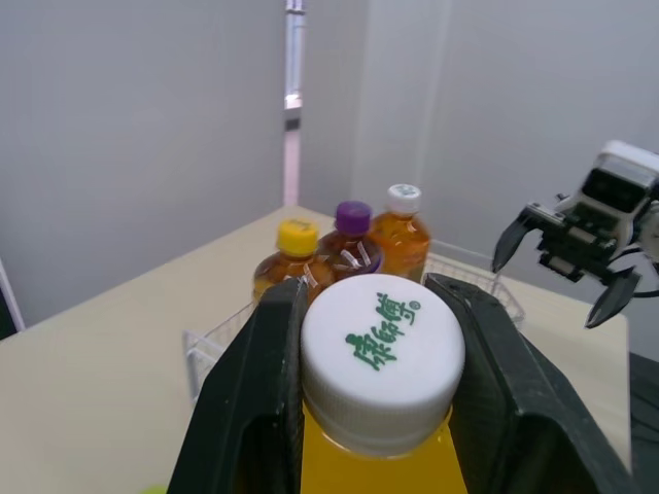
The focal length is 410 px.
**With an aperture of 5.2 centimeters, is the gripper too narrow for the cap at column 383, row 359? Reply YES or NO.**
NO.

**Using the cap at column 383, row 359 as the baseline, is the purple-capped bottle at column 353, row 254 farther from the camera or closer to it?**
farther

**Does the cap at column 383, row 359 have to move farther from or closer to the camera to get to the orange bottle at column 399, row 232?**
farther

